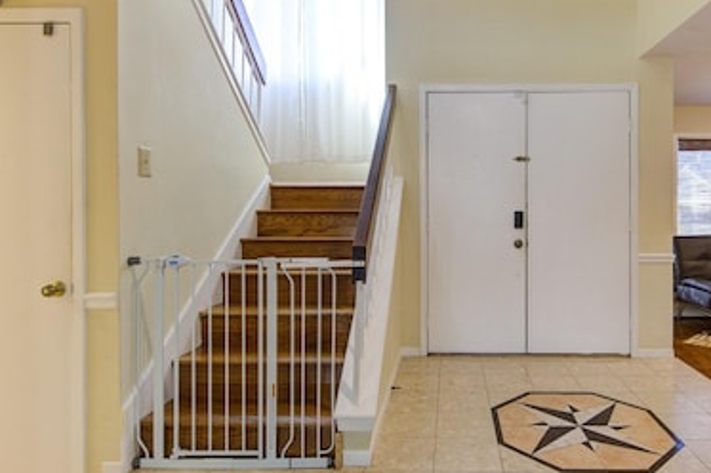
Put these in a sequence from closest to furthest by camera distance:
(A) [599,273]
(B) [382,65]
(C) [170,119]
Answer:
(C) [170,119] → (A) [599,273] → (B) [382,65]

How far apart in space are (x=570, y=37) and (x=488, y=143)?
3.42 feet

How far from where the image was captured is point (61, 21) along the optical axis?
89.9 inches

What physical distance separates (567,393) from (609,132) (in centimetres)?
196

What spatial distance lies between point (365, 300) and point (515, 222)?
5.42 feet

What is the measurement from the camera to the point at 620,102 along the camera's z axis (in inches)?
131

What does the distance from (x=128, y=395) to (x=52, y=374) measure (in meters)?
0.32

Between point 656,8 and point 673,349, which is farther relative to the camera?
point 673,349

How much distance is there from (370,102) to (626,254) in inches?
96.4

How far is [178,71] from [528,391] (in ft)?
9.13

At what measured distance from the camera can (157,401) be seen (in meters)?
2.35

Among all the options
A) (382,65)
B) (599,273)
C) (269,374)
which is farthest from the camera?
(382,65)

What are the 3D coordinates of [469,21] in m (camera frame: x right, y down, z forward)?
(0.91, -1.68, 3.53)

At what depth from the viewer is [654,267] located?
11.1 ft

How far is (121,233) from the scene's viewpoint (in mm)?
2335

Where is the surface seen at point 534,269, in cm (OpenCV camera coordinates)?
(142, 26, 354)

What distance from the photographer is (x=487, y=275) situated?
11.9 ft

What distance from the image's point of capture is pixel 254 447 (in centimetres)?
241

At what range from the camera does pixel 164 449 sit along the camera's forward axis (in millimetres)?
2454

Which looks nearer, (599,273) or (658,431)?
(658,431)

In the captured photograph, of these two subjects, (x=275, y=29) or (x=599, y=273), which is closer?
(x=599, y=273)

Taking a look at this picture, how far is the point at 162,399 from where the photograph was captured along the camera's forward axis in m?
2.38

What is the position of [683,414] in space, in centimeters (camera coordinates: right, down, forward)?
(185, 101, 246)
